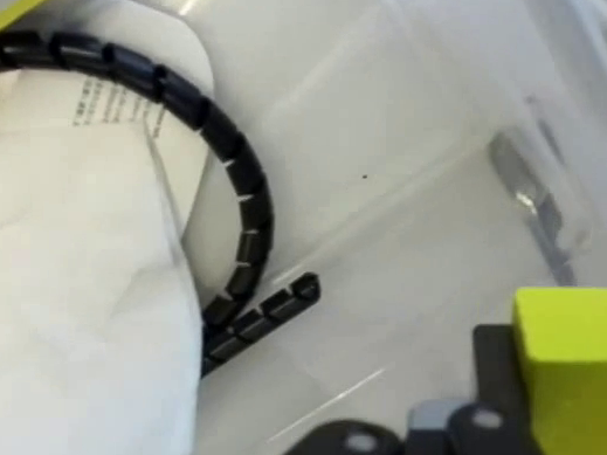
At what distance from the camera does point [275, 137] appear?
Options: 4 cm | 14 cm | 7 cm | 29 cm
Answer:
29 cm
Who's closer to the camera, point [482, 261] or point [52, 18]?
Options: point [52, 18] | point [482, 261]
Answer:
point [52, 18]
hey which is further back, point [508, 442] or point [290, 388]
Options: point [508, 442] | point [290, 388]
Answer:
point [290, 388]
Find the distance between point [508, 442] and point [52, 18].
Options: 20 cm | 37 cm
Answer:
20 cm
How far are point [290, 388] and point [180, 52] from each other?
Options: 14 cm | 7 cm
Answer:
14 cm
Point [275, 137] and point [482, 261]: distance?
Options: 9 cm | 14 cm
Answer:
9 cm
